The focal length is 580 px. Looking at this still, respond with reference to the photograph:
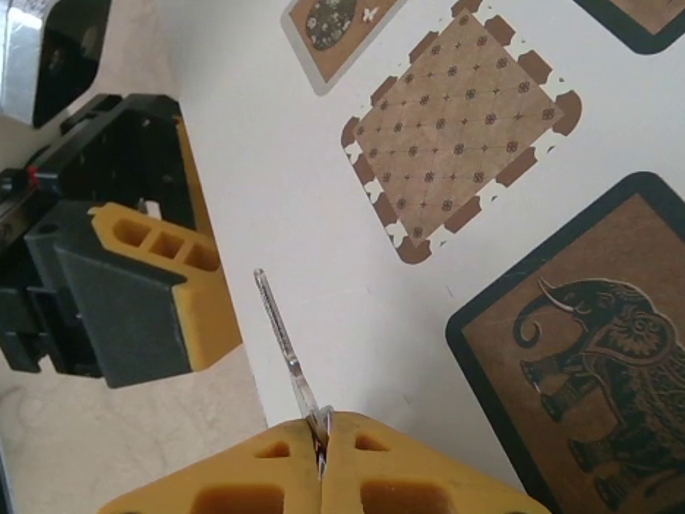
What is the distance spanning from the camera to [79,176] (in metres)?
0.19

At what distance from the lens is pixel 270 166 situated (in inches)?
5.70

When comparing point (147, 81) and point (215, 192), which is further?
point (147, 81)

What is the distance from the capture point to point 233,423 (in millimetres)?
258

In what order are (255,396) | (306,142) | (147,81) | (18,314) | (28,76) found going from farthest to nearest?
(147,81) → (255,396) → (18,314) → (28,76) → (306,142)

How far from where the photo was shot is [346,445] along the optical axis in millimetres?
82

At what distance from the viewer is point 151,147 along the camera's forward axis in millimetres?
226

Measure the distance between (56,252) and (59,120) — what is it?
0.238 feet

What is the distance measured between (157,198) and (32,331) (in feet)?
0.26

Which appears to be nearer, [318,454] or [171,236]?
[318,454]

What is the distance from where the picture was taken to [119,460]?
0.32m

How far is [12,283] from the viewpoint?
17.4cm

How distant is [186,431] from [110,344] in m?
0.12

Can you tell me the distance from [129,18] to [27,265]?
379mm

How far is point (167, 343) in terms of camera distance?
170 millimetres

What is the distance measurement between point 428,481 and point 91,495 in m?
0.32

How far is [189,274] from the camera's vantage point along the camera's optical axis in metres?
0.16

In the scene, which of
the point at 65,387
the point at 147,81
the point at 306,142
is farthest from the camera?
the point at 147,81

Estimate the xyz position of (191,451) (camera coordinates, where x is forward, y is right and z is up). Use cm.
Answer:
(27.6, -7.3, -9.3)

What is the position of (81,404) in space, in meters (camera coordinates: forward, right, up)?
(0.369, -0.169, -0.096)

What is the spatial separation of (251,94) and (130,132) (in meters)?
0.08

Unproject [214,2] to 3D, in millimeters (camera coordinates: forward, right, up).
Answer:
(187, -43, 85)

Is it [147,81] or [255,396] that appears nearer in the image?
[255,396]
